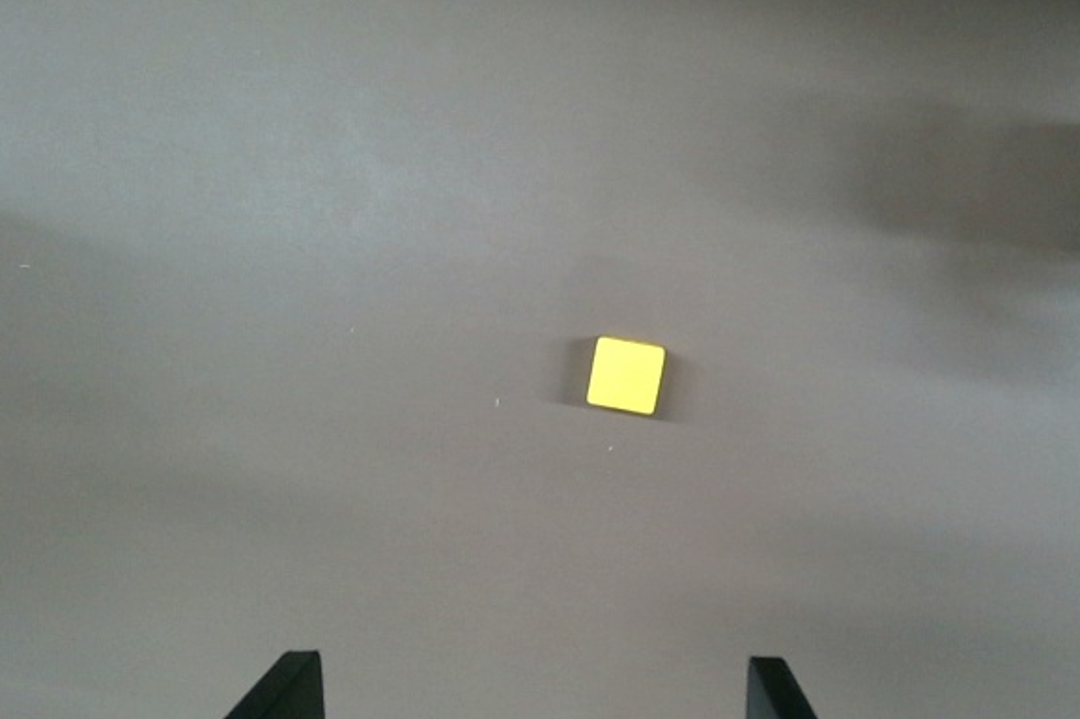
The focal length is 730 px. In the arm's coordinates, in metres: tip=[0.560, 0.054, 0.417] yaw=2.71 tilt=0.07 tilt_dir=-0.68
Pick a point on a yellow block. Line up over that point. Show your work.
Yellow block: pixel (628, 366)
Going straight down, the gripper lands at: (605, 433)
Gap right in the image ≈ 0.020 m
Gap up in the image ≈ 0.054 m
Image right, in the arm's axes = (cos(yaw), sin(yaw)) = (cos(2.71), sin(2.71)) = (-0.908, 0.418)
Image up, in the arm's axes = (-sin(yaw), cos(yaw)) = (-0.418, -0.908)
Move = gap right × image right + gap up × image up = 0.020 × (-0.908, 0.418) + 0.054 × (-0.418, -0.908) = (-0.041, -0.041) m
Goal = tip + move = (0.560, 0.054) + (-0.041, -0.041) = (0.519, 0.013) m
Length of the move = √((-0.041)² + (-0.041)²) = 0.058 m
Lined up before moving (within 0.02 m)? 0.058 ≥ 0.02, so no
